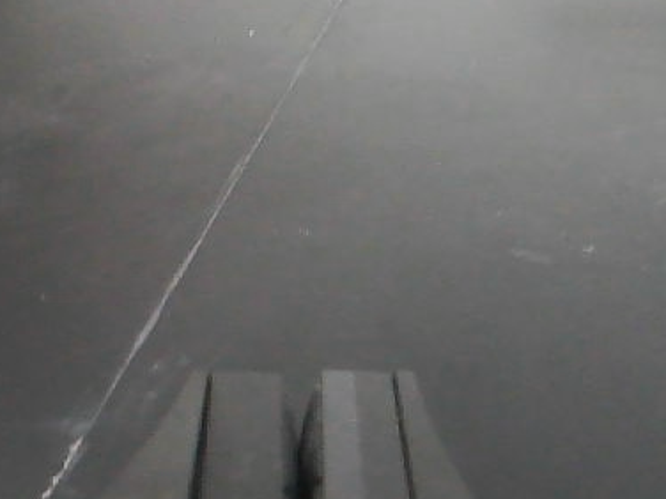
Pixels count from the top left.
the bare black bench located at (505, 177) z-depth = 437 millimetres
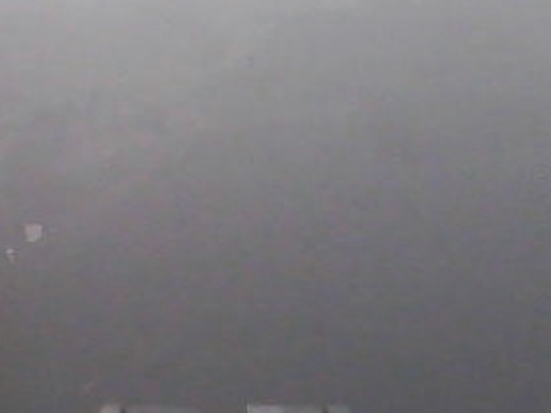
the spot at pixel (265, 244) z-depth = 397 millimetres
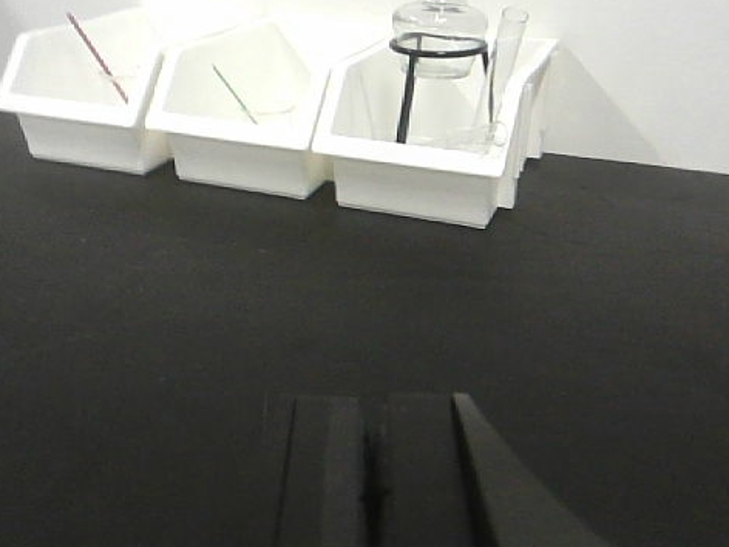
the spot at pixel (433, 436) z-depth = 102 millimetres
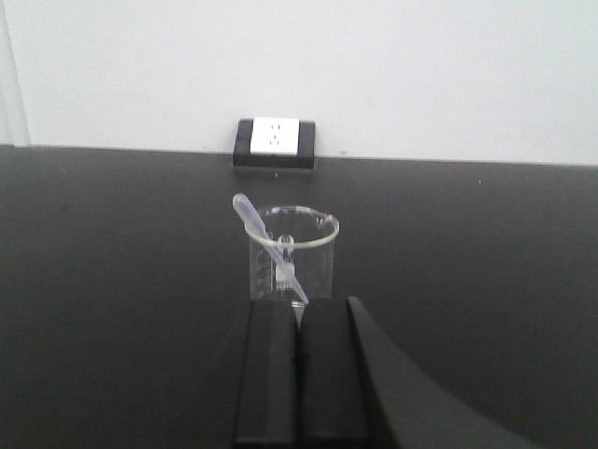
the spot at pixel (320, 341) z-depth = 97 millimetres
